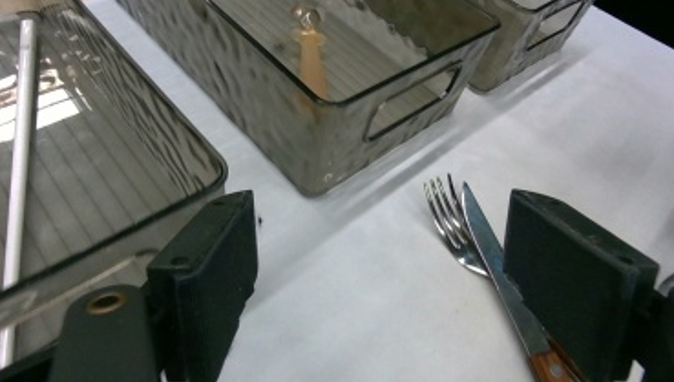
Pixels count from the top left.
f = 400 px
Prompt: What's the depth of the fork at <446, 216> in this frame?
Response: Roughly 24.3 cm.

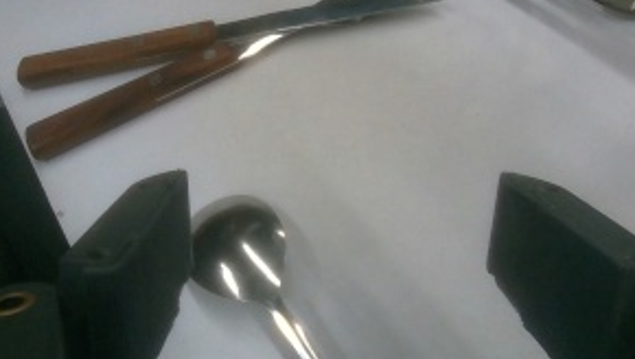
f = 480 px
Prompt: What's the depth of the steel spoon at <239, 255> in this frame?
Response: Roughly 16.1 cm.

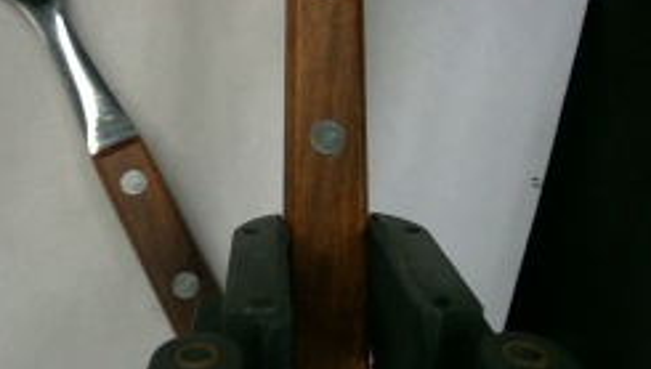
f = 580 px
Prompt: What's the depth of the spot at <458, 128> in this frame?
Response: Roughly 16.1 cm.

